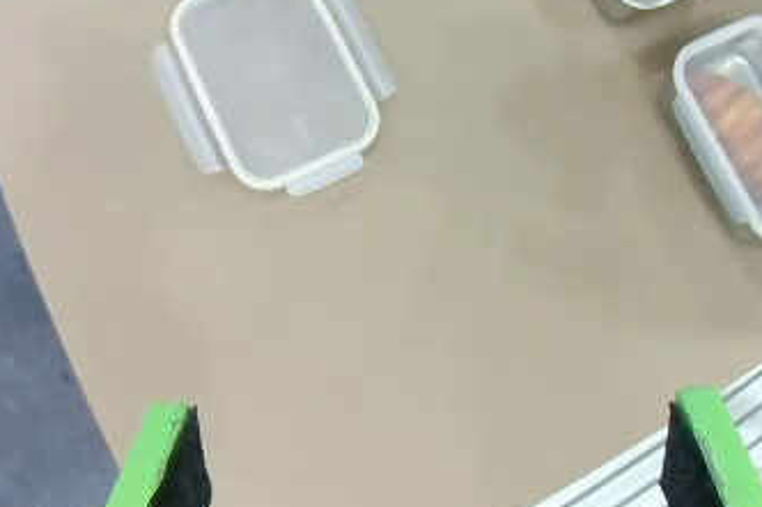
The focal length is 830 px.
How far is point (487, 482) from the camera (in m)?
0.628
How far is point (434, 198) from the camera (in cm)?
67.9
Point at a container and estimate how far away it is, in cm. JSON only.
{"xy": [749, 49], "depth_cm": 73.5}
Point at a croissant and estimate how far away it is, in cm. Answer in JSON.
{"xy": [744, 122], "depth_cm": 71.1}
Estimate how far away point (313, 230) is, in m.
0.657
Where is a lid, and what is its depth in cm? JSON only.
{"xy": [281, 88], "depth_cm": 67.9}
